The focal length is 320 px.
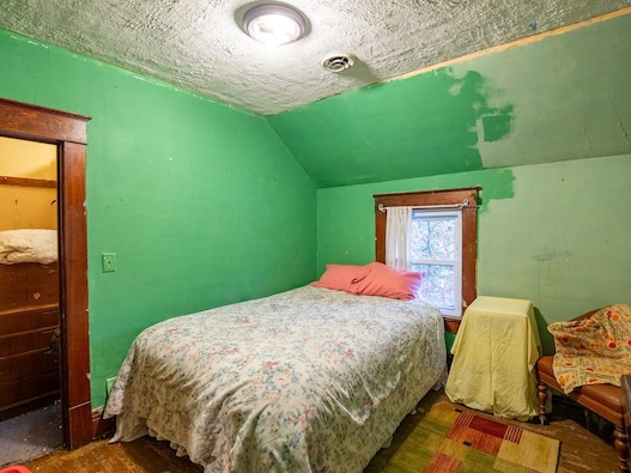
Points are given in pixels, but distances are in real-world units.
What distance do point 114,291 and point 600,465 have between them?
121 inches

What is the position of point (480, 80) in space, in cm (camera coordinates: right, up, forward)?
(110, 103, 210)

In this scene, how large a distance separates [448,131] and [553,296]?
1536mm

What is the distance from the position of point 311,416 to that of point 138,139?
2.09 meters

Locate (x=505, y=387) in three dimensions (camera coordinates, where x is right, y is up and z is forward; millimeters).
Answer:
(1335, -1057, 2205)

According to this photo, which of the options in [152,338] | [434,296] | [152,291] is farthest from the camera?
[434,296]

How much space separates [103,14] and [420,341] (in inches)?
107

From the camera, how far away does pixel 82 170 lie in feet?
6.45

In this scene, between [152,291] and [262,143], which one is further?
[262,143]

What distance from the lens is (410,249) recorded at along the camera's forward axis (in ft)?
10.2

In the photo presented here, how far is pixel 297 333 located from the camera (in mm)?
1900

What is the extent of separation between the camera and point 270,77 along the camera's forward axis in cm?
225

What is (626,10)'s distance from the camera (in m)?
1.52

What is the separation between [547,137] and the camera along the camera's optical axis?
7.55 ft

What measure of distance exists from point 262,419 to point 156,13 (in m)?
1.95

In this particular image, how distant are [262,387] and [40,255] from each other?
2.25 metres

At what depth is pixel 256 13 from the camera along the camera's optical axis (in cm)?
155

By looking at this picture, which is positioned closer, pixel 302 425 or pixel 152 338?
pixel 302 425

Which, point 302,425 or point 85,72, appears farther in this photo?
point 85,72

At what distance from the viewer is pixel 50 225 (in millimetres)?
2661

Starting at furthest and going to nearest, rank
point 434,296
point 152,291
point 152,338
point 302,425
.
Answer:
point 434,296 > point 152,291 > point 152,338 > point 302,425

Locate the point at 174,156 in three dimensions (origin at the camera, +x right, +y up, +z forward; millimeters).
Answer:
(-1070, 608, 2422)

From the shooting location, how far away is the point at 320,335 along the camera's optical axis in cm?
185
